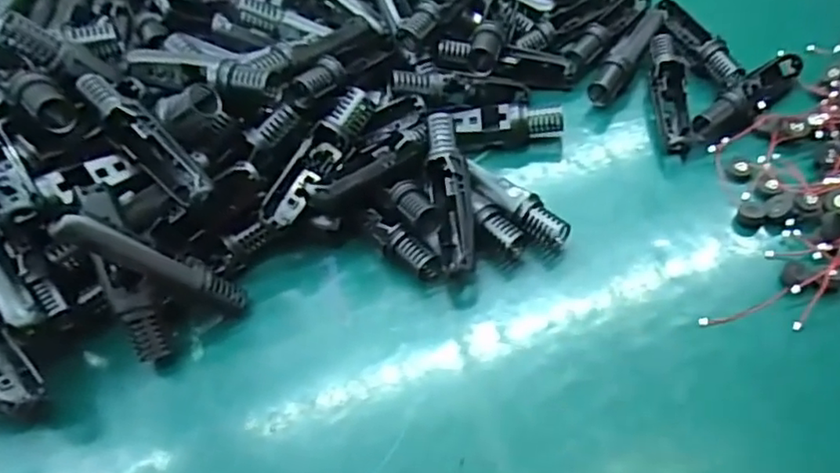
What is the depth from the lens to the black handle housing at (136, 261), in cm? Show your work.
Edges: (55, 221), (247, 305)
Real size across the line of sight ~ 14.0 cm
Apparent size = sqrt((247 - 55)**2 + (305 - 221)**2) = 210 px
Focal length ~ 630 px
Depth = focal length * real size / apparent size = 630 * 14.0 / 210 = 42.0 cm
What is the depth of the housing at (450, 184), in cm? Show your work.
Edges: (437, 113), (466, 274)
Real size across the line of sight ~ 11.9 cm
Apparent size = sqrt((466 - 437)**2 + (274 - 113)**2) = 164 px
Depth = focal length * real size / apparent size = 630 * 11.9 / 164 = 45.7 cm
